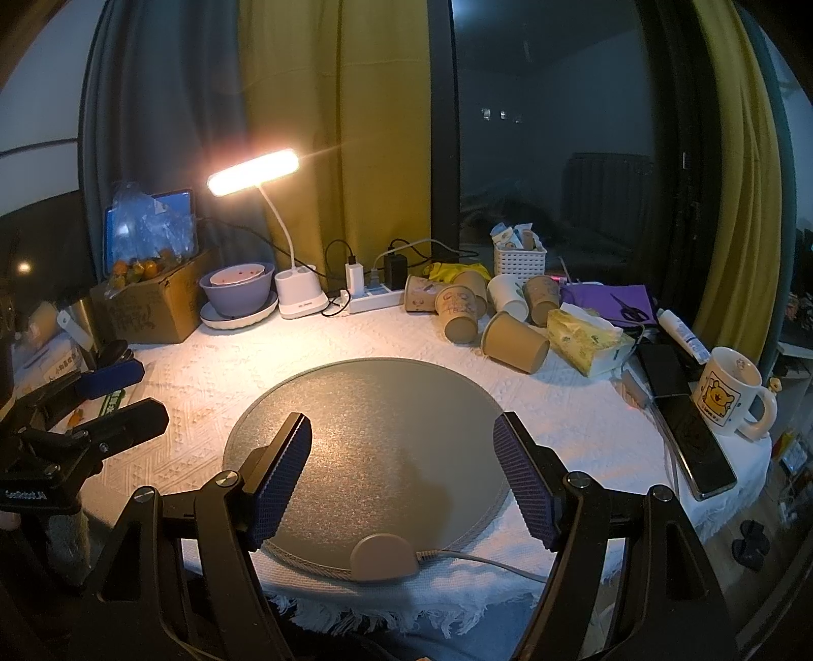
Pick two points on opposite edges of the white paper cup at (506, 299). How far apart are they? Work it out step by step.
Real size: about 5.8 cm
Edge pixels: (493, 306), (523, 292)
Size in pixels = sqrt((523 - 493)^2 + (306 - 292)^2) = 33 px
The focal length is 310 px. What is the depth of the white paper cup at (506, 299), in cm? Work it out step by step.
Depth = focal length * real size / size in pixels = 310 * 5.8 / 33 = 54.5 cm
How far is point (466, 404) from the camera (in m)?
0.36
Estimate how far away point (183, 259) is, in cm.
53.1
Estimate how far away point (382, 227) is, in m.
0.62
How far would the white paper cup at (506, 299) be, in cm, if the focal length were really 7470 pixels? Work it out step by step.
Depth = focal length * real size / size in pixels = 7470 * 5.8 / 33 = 1312.9 cm
